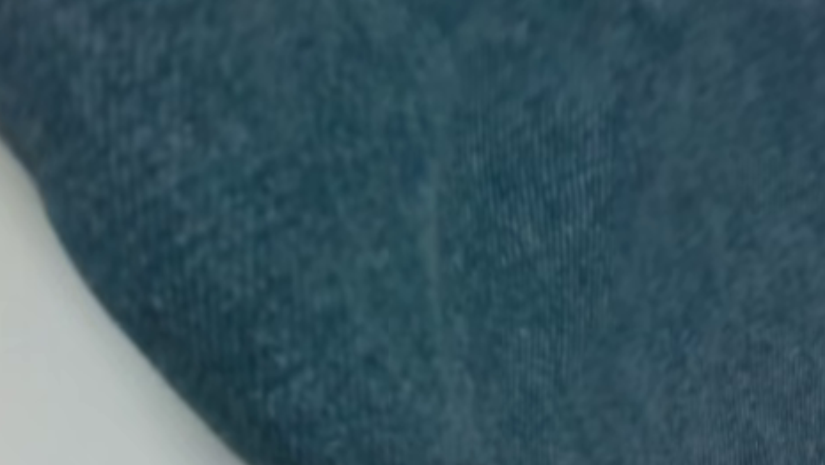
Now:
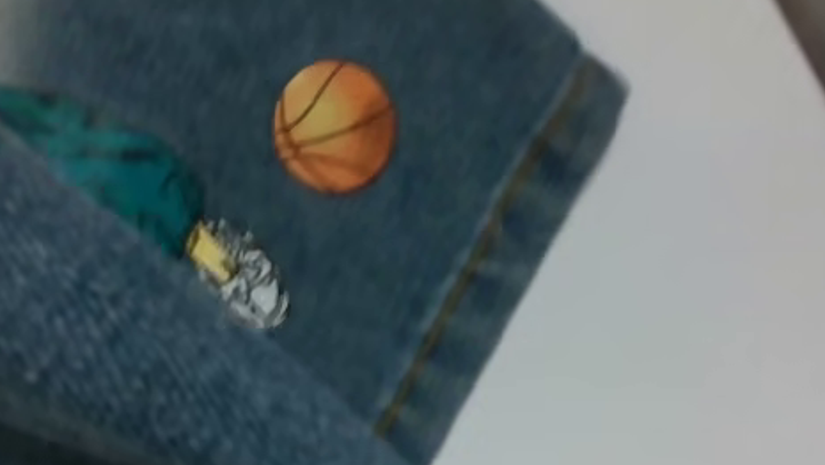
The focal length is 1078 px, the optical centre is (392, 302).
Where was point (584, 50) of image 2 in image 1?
out of view
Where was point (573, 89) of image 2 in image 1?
out of view
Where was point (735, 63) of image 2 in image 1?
out of view
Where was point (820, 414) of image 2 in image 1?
out of view
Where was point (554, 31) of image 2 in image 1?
out of view
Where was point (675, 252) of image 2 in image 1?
out of view
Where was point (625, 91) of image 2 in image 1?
out of view
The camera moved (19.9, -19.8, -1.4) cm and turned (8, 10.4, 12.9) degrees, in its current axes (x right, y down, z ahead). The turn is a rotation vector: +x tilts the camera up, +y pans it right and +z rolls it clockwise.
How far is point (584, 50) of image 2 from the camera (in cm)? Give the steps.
In image 1: out of view, so can't triangulate
Estimated depth ≈ 26.2 cm
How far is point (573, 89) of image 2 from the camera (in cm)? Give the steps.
In image 1: out of view, so can't triangulate
Estimated depth ≈ 26.2 cm
